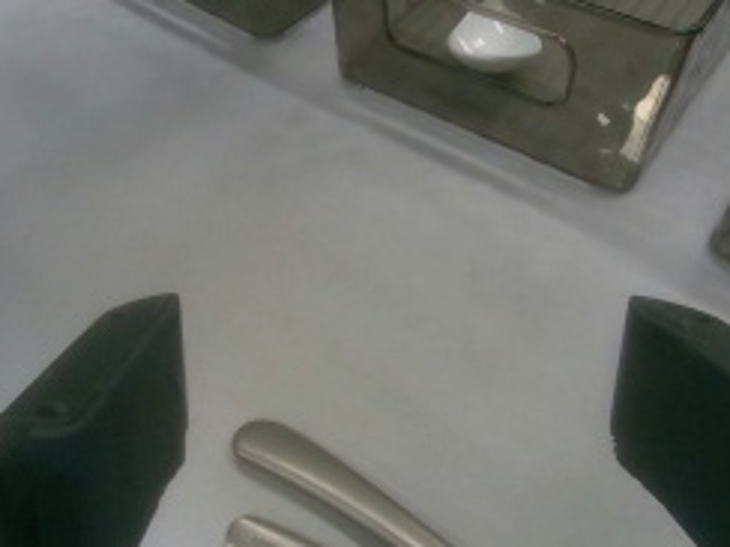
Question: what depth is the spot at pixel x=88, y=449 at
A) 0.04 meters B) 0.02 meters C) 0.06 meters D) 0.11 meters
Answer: C

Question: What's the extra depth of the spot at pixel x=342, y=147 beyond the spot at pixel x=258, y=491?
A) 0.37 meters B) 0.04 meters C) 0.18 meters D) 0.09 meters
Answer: D

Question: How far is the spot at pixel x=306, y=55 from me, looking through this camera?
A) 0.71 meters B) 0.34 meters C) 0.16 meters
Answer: B

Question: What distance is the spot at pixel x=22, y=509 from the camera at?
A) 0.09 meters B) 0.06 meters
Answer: B

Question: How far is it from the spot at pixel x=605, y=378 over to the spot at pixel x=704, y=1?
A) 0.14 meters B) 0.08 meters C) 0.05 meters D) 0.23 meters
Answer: D

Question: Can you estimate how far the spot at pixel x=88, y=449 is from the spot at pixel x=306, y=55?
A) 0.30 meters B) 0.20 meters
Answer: A

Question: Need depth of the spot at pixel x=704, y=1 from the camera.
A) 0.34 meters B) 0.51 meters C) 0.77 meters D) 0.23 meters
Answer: A

